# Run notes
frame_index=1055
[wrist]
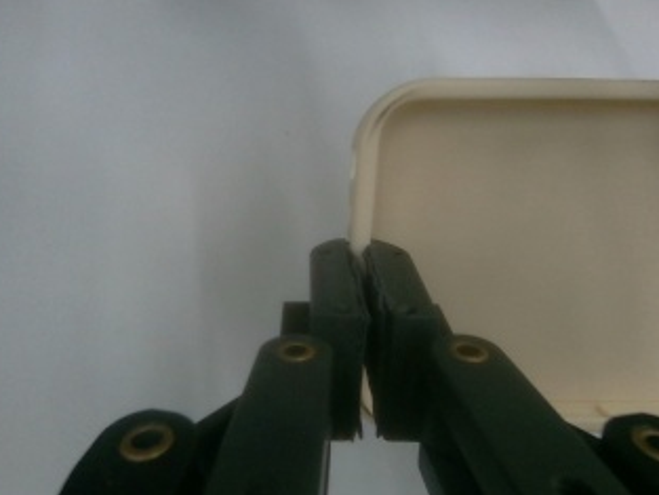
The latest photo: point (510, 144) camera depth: 9.7 cm
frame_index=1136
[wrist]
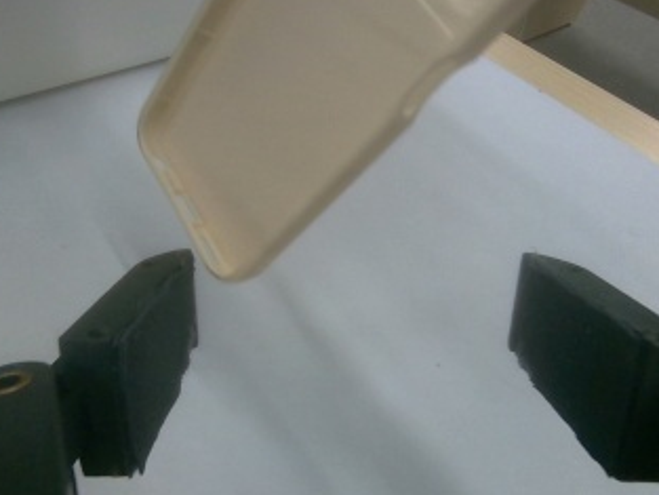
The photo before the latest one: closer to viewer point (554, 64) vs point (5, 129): point (5, 129)
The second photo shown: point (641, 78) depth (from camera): 185.3 cm
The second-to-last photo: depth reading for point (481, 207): 9.9 cm
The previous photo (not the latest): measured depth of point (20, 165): 18.0 cm
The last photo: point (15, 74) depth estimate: 26.8 cm
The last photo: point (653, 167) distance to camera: 31.9 cm
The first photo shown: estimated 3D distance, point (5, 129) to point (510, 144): 19.5 cm
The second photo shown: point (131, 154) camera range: 26.7 cm
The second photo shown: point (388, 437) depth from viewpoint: 19.0 cm
